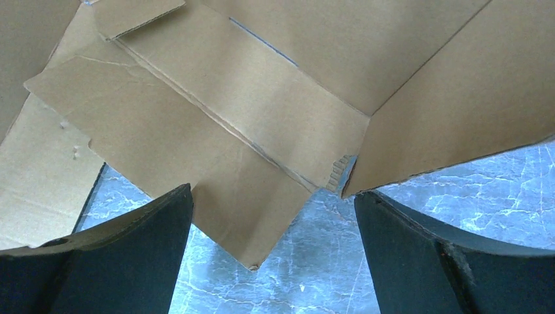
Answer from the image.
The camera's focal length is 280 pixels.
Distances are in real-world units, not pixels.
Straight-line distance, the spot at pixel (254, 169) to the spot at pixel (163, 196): 2.7 inches.
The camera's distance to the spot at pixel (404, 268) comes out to 3.7 inches.
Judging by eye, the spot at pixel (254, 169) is 7.0 inches from the camera.
